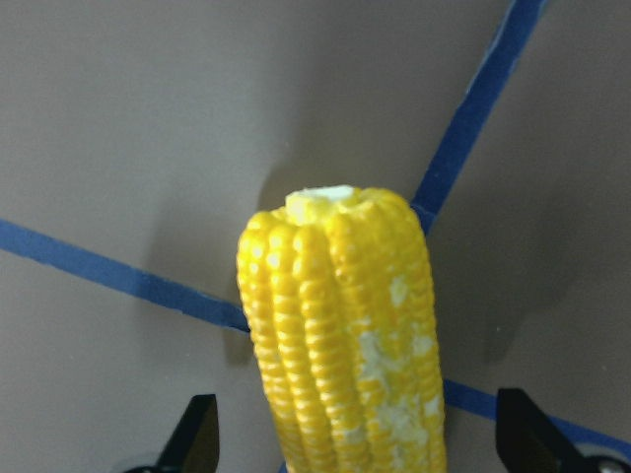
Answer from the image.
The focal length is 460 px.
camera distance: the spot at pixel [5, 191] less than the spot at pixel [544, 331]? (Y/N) Y
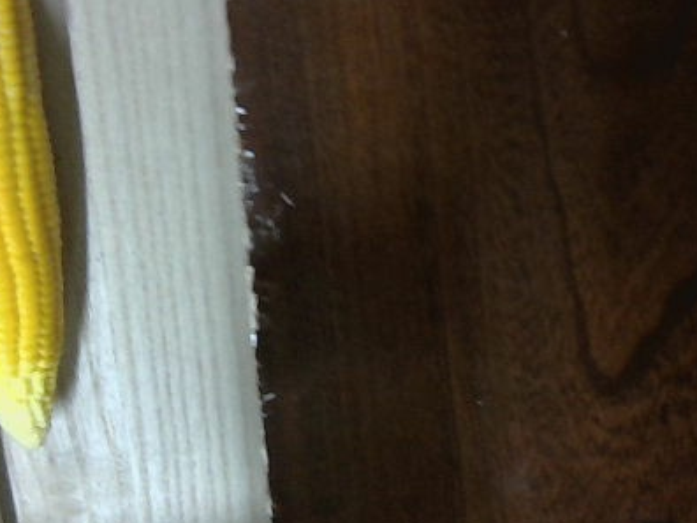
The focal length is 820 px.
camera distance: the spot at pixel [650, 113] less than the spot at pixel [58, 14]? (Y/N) Y
